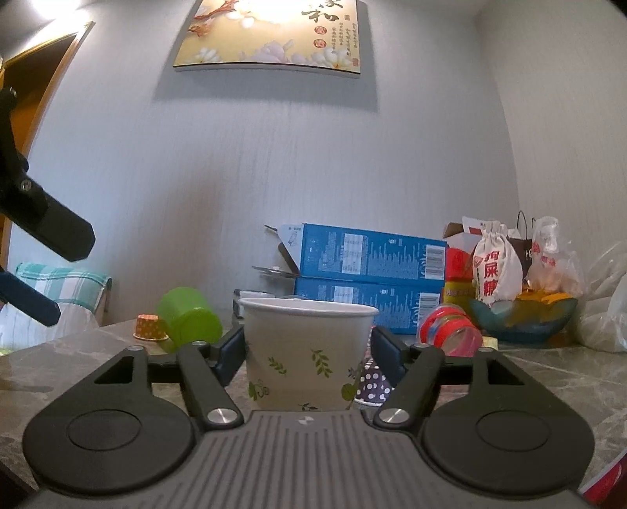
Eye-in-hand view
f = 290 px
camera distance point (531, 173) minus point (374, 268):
28 centimeters
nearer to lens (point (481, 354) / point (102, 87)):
point (481, 354)
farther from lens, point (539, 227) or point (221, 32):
point (221, 32)
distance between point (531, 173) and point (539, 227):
63 centimeters
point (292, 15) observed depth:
86 centimeters
